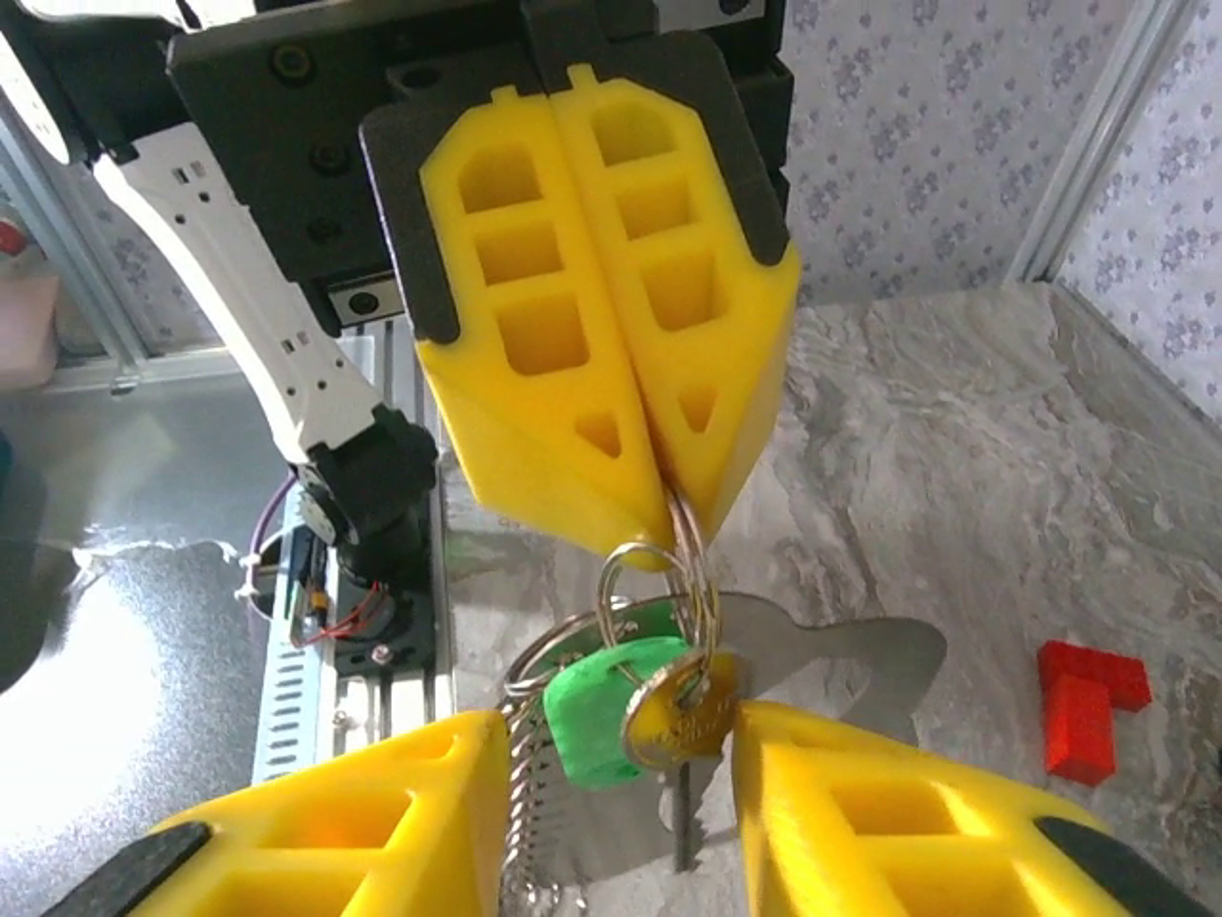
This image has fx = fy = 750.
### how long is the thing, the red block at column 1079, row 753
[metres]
0.06m.

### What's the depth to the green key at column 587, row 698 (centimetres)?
10cm.

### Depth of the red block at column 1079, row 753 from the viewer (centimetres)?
46cm.

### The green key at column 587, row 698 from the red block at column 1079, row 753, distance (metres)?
0.50m.

